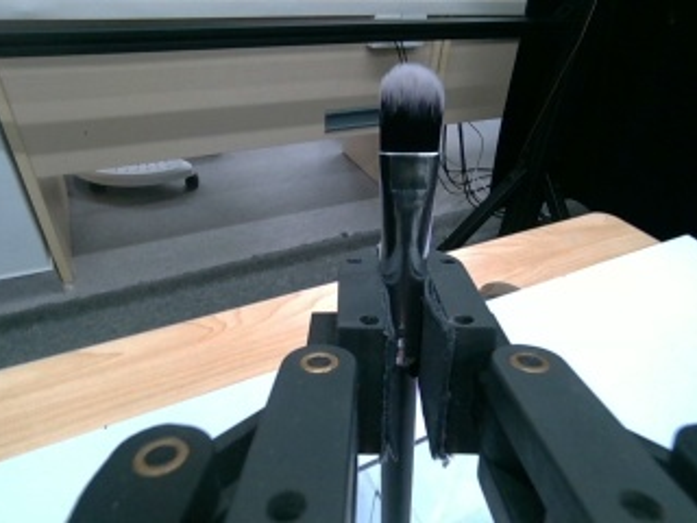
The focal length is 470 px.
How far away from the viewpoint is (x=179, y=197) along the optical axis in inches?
67.62

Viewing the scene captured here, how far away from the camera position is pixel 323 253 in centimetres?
149.5

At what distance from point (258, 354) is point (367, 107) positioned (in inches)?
47.58

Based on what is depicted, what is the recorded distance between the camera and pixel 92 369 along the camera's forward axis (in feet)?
1.146

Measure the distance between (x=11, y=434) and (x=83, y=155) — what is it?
3.374 feet

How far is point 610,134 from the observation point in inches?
53.82

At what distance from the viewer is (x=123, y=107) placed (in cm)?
113.6

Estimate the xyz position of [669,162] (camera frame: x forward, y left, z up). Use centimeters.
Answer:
(122.7, -84.3, 26.0)

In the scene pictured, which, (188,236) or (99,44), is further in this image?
(188,236)

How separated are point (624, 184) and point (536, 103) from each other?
1.140 ft

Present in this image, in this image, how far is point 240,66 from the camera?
1.203 metres

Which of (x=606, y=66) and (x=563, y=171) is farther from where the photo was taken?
(x=563, y=171)

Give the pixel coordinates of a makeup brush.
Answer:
[408, 205]

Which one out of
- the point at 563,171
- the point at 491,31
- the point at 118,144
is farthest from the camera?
the point at 563,171

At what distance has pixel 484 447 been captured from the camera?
78mm

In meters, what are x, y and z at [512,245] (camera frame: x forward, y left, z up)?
(0.524, -0.183, 0.018)

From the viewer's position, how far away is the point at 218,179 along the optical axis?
184.9 centimetres

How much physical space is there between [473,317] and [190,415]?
267mm
